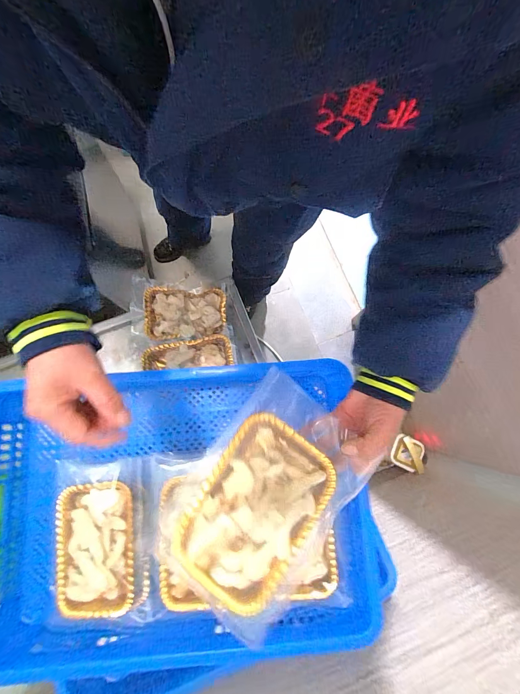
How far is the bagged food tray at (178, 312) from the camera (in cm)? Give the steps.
Endpoints: (130, 310), (226, 317)
Actual span ≈ 22.2 cm
Apparent span = √((226 − 130)² + (317 − 310)²) = 96 px
Focal length ≈ 310 px
Depth = focal length × actual span ÷ apparent span = 310 × 22.2 ÷ 96 = 71.7 cm
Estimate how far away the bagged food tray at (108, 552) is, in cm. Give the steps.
Endpoints: (100, 464), (111, 624)
Actual span ≈ 26.0 cm
Apparent span = √((111 − 100)² + (624 − 464)²) = 160 px
Depth = focal length × actual span ÷ apparent span = 310 × 26.0 ÷ 160 = 50.4 cm
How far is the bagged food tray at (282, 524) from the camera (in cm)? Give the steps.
Endpoints: (334, 419), (196, 593)
Actual span ≈ 25.2 cm
Apparent span = √((334 − 196)² + (593 − 419)²) = 222 px
Depth = focal length × actual span ÷ apparent span = 310 × 25.2 ÷ 222 = 35.2 cm
